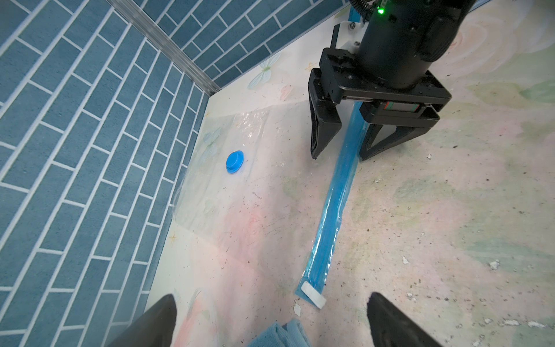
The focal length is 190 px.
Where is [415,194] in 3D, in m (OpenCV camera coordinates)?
(0.159, 0.009, 0.214)

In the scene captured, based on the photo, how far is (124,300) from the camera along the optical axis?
43.7 cm

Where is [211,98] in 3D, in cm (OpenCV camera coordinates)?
(-20.2, -27.6, 65.6)

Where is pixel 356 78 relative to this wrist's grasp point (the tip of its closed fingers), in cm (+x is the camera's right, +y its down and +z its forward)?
(6.9, -13.2, 6.3)

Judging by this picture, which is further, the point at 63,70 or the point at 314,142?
the point at 63,70

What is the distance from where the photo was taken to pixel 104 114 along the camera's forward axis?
0.457 m

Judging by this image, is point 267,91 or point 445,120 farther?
point 267,91

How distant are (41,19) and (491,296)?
0.799 metres

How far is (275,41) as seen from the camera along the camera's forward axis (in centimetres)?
55.2

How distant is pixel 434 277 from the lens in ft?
0.597

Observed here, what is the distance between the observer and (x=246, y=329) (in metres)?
0.275

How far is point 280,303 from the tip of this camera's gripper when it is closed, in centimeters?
19.1

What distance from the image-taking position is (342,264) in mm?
232

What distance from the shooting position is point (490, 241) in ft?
0.557

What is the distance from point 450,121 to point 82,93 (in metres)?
0.667

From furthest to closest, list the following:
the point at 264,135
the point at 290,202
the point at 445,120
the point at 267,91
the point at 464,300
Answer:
the point at 267,91 > the point at 264,135 > the point at 290,202 > the point at 445,120 > the point at 464,300

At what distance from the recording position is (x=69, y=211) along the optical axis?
15.25 inches

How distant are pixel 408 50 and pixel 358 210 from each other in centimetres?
16.1

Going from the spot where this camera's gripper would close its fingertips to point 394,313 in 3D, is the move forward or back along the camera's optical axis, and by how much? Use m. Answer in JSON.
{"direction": "back", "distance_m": 0.019}

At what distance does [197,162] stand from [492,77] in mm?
560

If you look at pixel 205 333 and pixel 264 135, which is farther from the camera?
pixel 264 135

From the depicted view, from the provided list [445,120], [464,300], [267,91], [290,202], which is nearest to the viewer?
[464,300]

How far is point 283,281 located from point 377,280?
11.8cm

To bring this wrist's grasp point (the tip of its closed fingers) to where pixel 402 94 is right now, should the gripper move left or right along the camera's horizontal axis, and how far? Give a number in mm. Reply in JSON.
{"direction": "right", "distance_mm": 102}

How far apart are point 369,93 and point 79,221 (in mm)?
547

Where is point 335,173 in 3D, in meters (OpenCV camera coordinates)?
(0.092, -0.016, 0.277)

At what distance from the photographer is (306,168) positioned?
0.315m
